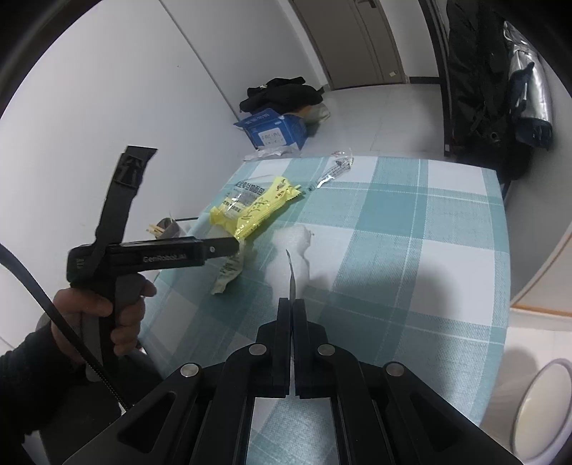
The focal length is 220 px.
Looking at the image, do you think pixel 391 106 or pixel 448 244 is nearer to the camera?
pixel 448 244

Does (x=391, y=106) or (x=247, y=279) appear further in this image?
(x=391, y=106)

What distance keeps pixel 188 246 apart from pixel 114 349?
0.124 m

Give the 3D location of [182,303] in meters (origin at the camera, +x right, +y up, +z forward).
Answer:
(-0.140, -0.071, 0.252)

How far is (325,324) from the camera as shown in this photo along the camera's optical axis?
171 mm

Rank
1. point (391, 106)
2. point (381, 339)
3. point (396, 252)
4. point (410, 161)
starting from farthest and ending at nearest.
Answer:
1. point (391, 106)
2. point (410, 161)
3. point (396, 252)
4. point (381, 339)

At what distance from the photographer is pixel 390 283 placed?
0.166 meters

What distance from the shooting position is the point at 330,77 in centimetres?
177.6

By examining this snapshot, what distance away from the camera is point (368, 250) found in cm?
19.3

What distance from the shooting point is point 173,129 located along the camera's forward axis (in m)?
0.827

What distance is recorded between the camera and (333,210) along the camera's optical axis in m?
0.240

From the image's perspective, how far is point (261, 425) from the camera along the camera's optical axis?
0.444 feet

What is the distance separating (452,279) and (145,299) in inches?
15.74

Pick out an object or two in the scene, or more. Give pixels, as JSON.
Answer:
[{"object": "thin flat wrapper", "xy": [290, 275]}]

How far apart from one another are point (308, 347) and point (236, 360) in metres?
0.030

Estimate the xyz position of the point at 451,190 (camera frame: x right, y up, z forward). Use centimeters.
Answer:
(17.0, 6.1, 18.5)

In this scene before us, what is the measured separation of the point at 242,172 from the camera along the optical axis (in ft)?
1.281

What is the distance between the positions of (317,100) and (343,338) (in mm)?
1475
